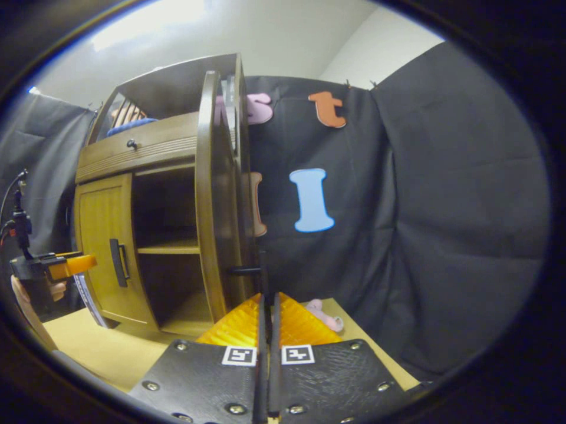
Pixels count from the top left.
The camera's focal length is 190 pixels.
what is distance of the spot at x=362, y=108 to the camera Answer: 94.2 cm.
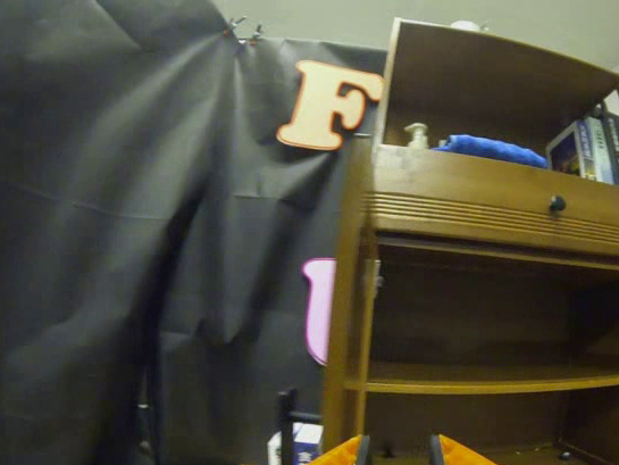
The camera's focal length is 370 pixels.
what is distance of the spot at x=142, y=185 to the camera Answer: 63.8 cm.
